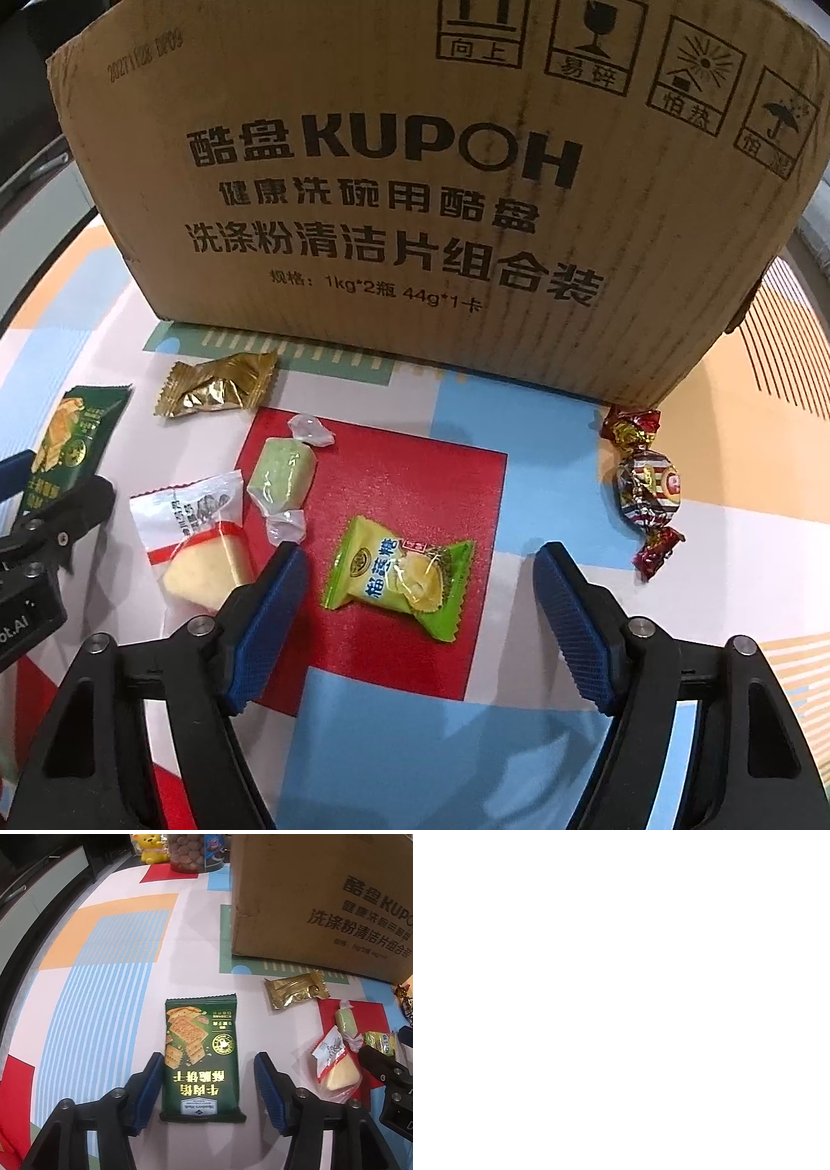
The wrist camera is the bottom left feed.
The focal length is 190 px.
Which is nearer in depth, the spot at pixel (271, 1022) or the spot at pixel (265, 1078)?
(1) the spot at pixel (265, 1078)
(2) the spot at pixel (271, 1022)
1
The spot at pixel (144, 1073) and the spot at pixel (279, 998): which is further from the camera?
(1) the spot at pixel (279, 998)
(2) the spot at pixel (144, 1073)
1
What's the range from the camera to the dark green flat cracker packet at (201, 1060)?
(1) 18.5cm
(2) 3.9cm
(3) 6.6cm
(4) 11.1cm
4
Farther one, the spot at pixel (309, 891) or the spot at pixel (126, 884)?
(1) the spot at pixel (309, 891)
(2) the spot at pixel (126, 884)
2
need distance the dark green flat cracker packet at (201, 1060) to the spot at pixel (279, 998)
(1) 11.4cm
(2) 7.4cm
2
